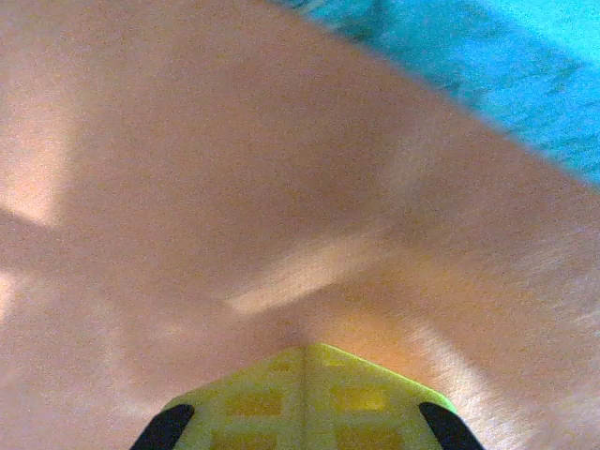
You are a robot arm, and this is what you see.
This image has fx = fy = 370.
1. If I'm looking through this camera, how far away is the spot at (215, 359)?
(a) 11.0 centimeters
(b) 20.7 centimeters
(a)
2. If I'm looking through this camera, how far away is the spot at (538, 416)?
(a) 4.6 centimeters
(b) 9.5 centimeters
(b)
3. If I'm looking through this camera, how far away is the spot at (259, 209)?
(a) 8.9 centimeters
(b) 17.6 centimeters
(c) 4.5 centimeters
(a)
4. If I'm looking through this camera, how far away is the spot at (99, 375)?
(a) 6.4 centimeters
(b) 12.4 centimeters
(b)
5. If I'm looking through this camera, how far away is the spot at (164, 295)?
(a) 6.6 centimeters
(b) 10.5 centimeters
(b)
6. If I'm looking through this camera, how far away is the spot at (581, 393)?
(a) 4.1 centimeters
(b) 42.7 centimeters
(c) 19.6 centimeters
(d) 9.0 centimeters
(d)
